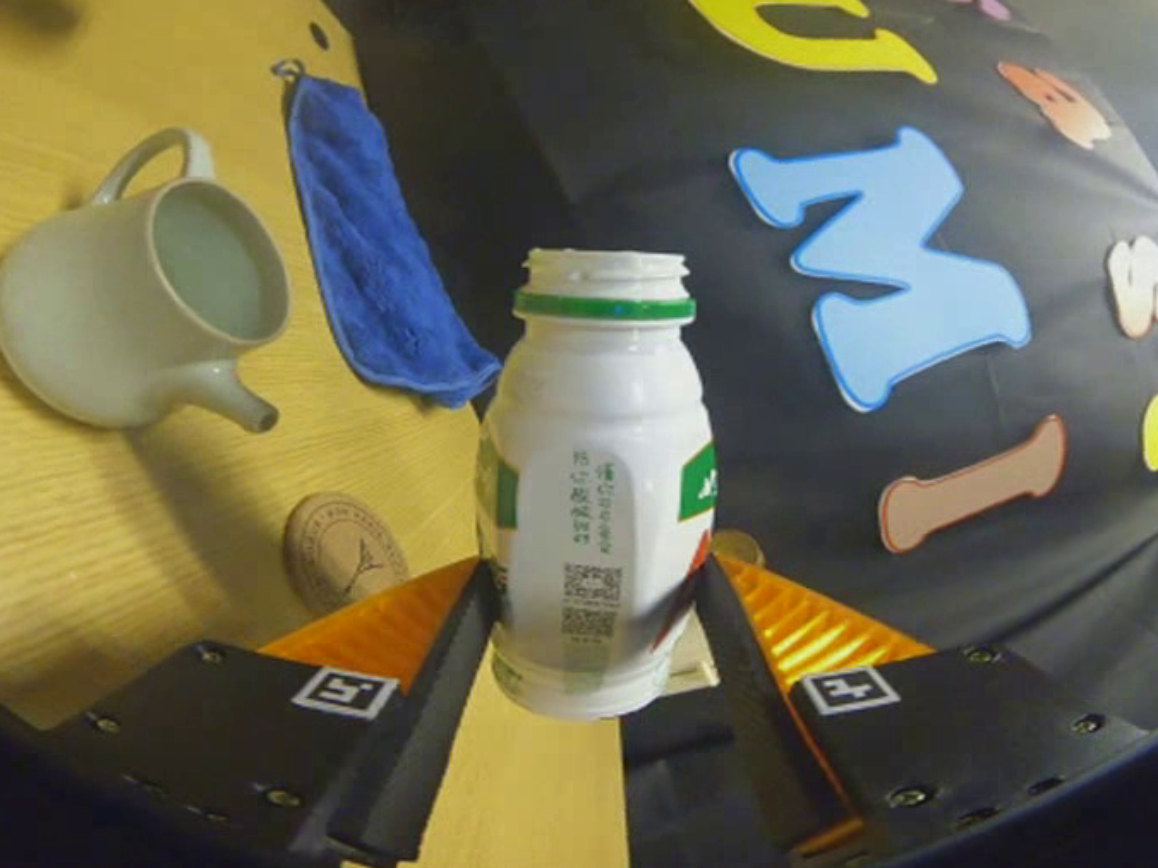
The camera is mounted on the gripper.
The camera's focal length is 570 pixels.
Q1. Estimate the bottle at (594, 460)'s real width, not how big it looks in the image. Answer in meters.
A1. 0.052m

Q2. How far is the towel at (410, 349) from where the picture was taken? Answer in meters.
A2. 0.396m

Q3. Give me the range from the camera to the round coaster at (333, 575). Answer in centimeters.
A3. 23.2cm

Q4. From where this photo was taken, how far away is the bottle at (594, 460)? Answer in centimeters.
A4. 10.9cm

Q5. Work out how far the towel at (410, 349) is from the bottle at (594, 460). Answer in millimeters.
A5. 311mm

